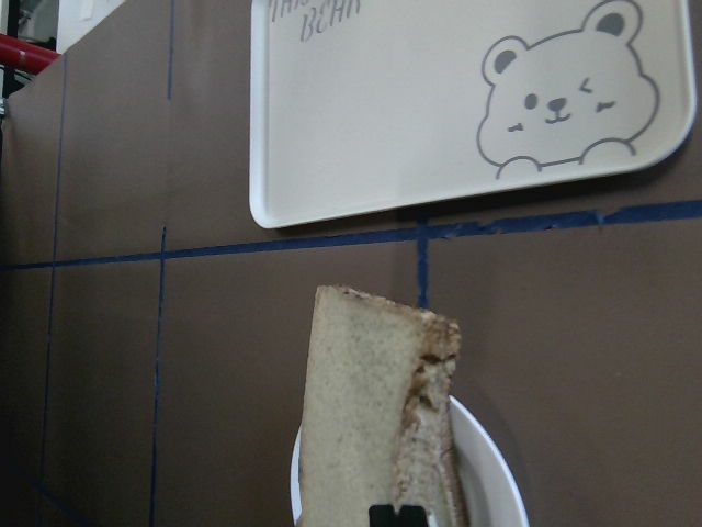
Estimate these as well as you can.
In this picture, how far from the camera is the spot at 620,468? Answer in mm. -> About 288 mm.
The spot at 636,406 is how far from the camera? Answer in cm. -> It's roughly 28.5 cm from the lens.
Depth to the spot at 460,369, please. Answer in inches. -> I'd say 14.2 in.
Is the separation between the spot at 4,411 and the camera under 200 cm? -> Yes
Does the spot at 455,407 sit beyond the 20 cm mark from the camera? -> Yes
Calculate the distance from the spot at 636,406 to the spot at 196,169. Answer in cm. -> ~51.9 cm
